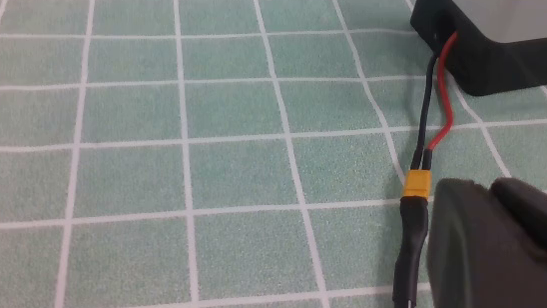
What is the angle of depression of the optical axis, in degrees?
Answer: ~49°
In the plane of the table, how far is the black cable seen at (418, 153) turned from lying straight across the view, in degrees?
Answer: ~74°
